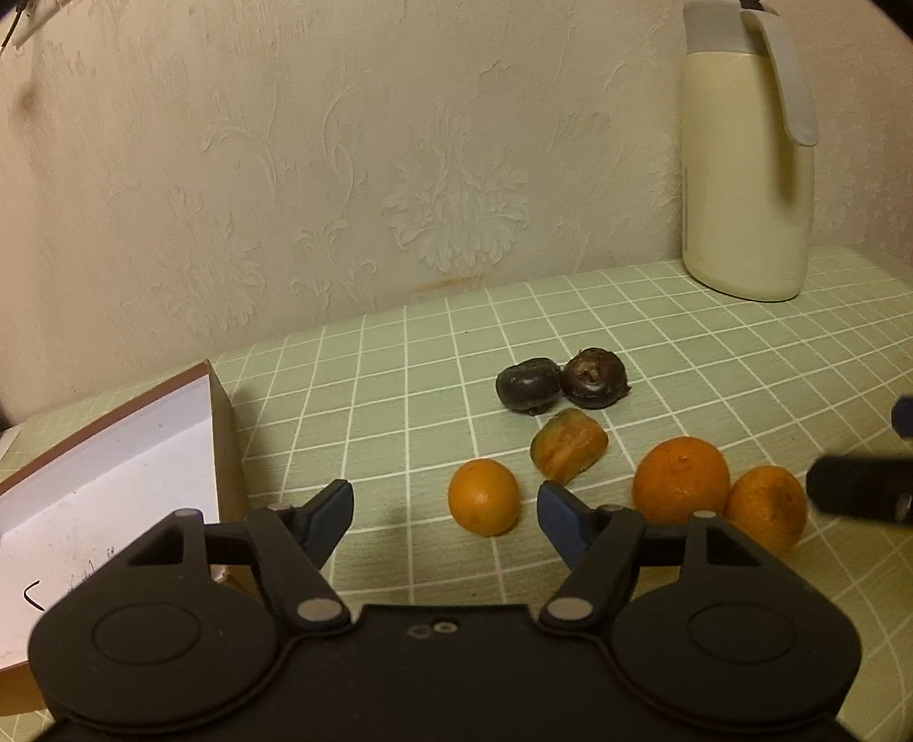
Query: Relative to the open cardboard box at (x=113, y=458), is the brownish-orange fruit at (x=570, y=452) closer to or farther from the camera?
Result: Closer
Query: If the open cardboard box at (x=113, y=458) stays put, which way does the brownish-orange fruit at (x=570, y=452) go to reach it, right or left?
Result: Left
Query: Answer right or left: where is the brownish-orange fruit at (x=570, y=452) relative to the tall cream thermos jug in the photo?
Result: Left
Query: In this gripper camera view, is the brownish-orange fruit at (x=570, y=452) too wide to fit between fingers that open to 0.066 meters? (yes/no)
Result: No
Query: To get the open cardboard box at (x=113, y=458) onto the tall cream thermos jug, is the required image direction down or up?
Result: Up
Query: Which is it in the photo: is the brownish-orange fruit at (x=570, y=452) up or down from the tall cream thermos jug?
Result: Down
